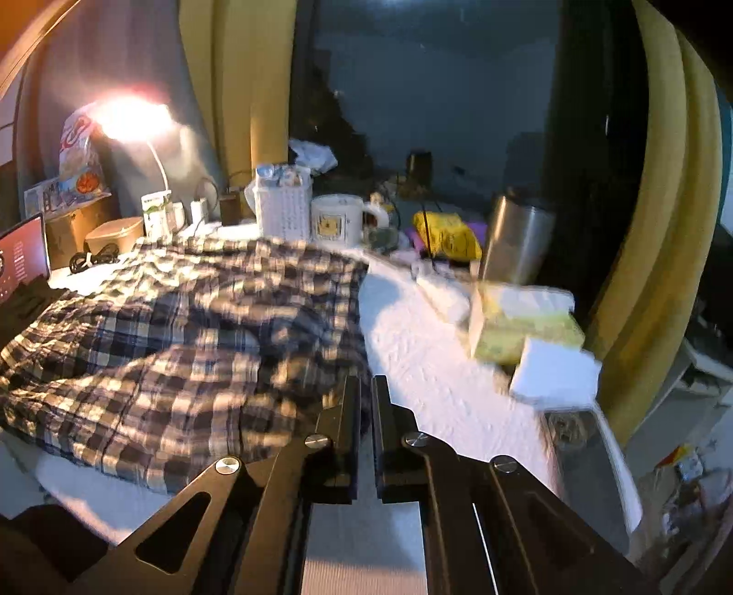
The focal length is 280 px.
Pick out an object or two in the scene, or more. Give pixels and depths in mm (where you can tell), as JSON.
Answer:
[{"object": "white woven basket", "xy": [285, 207], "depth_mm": 441}, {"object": "plaid pants", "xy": [183, 348], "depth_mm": 241}, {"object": "yellow packet", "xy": [446, 235], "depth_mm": 412}, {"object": "yellow curtain", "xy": [664, 228]}]

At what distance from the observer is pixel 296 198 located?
436mm

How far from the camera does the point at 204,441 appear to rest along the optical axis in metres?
0.157

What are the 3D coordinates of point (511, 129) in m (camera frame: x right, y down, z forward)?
(0.435, -0.538, 0.620)

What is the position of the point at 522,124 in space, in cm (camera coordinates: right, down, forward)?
(47.0, -55.8, 60.3)

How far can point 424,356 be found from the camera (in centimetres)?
27.3

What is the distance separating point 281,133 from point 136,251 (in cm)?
37.5

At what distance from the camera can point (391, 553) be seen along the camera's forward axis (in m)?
0.125

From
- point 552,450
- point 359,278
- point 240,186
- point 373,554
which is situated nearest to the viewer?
point 373,554

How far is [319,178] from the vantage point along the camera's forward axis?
54.3 centimetres

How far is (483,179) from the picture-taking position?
0.710 m

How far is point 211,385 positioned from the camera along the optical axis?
205 millimetres

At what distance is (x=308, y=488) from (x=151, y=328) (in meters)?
0.289

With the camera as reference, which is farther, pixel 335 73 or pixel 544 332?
pixel 335 73

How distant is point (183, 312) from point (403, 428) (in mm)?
281

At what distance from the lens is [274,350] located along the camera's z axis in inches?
9.18

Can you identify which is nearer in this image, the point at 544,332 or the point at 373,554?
the point at 373,554

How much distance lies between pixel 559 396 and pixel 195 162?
67.5cm
